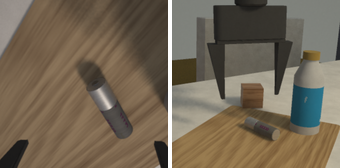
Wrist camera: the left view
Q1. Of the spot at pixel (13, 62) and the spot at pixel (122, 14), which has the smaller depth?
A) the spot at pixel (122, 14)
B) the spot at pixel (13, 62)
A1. A) the spot at pixel (122, 14)

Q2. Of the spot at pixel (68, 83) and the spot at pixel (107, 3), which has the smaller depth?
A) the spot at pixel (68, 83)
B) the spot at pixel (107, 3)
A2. B) the spot at pixel (107, 3)

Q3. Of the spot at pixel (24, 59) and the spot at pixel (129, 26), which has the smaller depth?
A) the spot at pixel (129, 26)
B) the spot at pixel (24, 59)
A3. A) the spot at pixel (129, 26)

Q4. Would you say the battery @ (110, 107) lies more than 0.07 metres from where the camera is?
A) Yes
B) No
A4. A) Yes

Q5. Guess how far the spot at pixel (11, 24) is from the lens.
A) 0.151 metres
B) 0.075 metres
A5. A) 0.151 metres

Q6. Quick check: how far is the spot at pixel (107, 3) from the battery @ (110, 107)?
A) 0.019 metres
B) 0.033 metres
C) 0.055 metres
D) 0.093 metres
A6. D) 0.093 metres

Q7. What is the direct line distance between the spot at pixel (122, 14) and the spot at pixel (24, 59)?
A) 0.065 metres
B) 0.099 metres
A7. B) 0.099 metres

